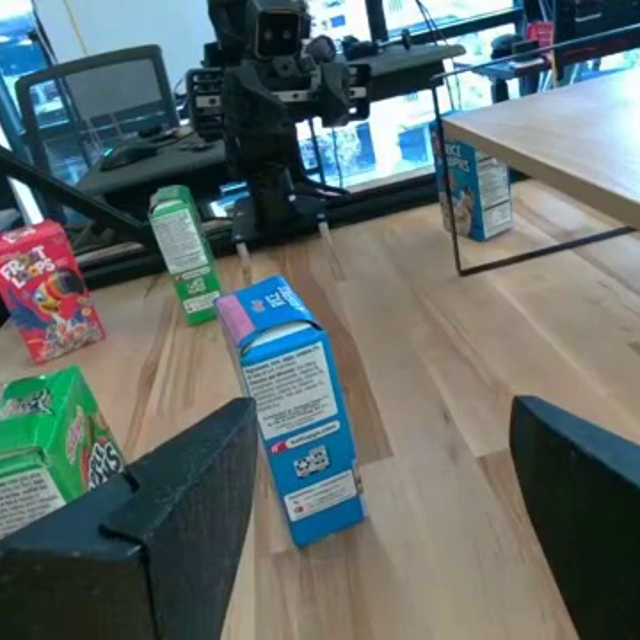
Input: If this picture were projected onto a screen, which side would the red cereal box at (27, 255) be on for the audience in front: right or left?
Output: left
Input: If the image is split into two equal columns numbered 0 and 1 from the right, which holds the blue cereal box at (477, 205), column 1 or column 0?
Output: column 0
